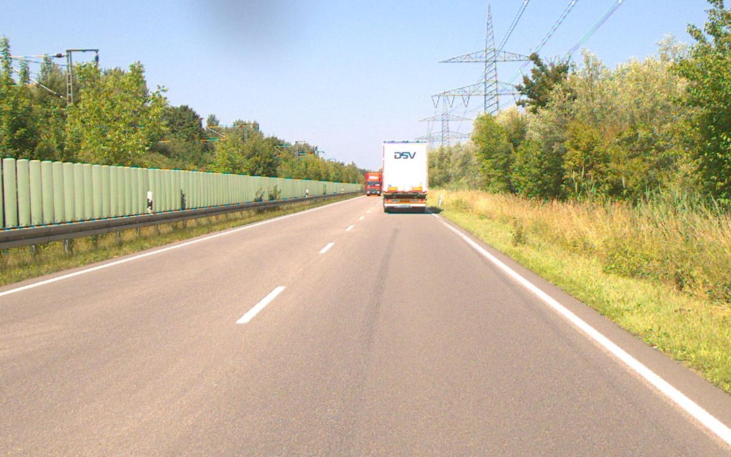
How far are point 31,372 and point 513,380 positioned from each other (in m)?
3.95

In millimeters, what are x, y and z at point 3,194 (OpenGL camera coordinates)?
(-6383, 576, -18165)

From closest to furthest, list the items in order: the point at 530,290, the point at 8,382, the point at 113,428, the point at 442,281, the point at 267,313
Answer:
the point at 113,428 → the point at 8,382 → the point at 267,313 → the point at 530,290 → the point at 442,281

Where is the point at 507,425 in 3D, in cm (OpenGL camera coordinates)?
(92, -121, -651)

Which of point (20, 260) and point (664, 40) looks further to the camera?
point (664, 40)

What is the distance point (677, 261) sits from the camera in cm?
1508

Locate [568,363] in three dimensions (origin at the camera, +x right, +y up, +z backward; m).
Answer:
(1.76, -1.12, -8.68)

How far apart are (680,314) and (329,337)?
12.9ft

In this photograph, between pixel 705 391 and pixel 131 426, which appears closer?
pixel 131 426

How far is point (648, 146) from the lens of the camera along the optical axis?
41864 mm

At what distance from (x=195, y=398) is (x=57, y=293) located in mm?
7905

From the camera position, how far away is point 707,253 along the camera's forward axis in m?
14.6

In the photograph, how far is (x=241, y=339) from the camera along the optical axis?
400 inches

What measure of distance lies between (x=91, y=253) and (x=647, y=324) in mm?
15149

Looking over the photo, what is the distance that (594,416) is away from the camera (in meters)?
6.73

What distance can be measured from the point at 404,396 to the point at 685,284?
8.93 m

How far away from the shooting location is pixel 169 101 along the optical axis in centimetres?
3745

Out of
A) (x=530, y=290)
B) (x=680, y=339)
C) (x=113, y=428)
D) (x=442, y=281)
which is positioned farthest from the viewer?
(x=442, y=281)

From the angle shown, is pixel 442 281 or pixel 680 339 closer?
pixel 680 339

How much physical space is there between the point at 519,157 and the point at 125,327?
45.2 meters

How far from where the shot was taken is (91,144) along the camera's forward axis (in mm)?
36341

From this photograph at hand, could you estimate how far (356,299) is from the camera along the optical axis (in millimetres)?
13830

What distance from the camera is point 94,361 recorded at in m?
9.00
